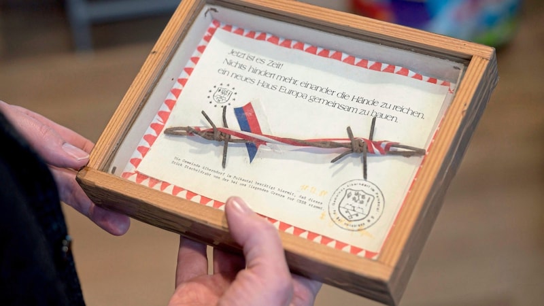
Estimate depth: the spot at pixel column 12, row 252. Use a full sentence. The camera sees the spot at pixel column 12, row 252 at a depth of 550 millimeters.
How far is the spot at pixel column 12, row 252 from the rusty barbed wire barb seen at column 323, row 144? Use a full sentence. The direct distance between the spot at pixel column 12, row 252 and the rusty barbed wire barb seen at column 323, row 144 works out to 228 millimeters.
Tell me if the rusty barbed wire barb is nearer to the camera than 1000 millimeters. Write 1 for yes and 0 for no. 1
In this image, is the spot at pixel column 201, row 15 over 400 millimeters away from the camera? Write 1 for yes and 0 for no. 1
